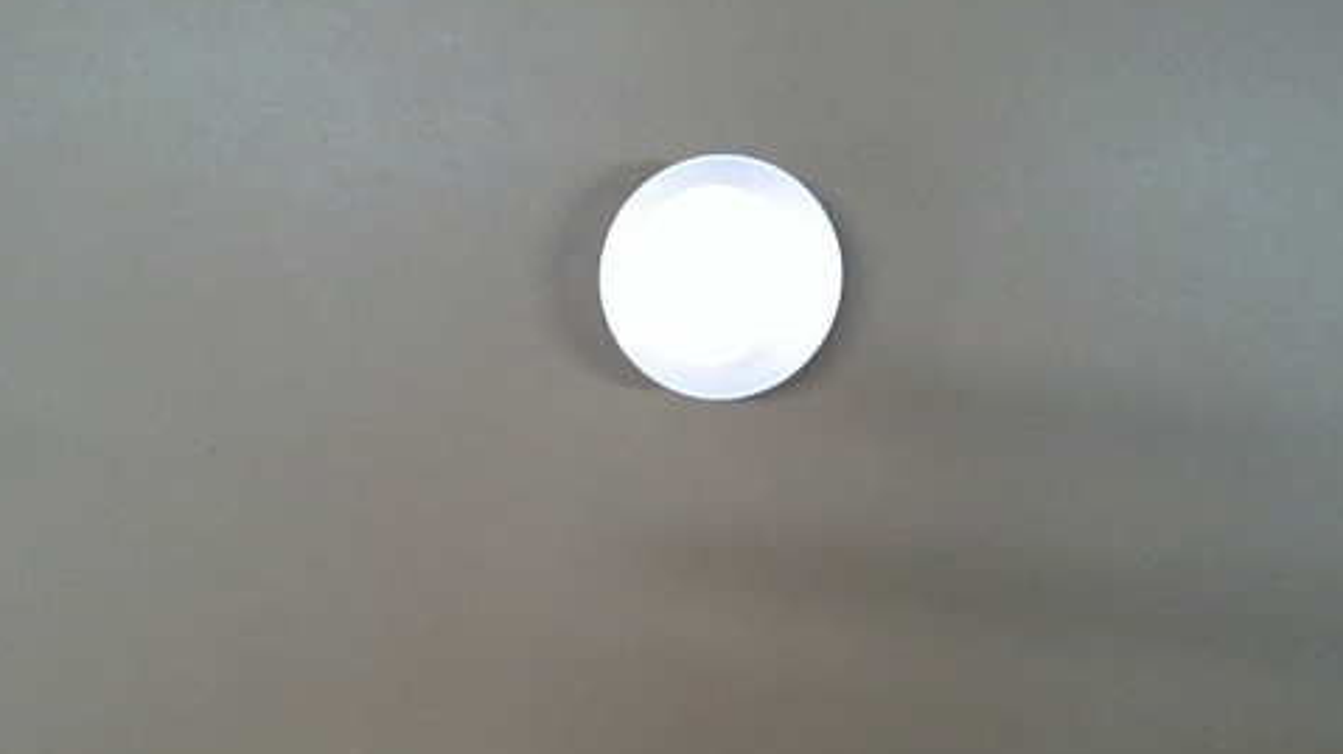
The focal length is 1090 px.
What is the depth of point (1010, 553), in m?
0.602
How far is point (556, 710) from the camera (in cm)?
63.7
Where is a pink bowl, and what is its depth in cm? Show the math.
Location: (724, 278)
Endpoints: (598, 277), (842, 277)
Size in pixels = 842 − 598 = 244 px
Real size ≈ 12.5 cm
Distance from the camera = focal length × real size / size in pixels = 1090 × 12.5 / 244 = 55.8 cm
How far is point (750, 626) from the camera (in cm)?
61.9
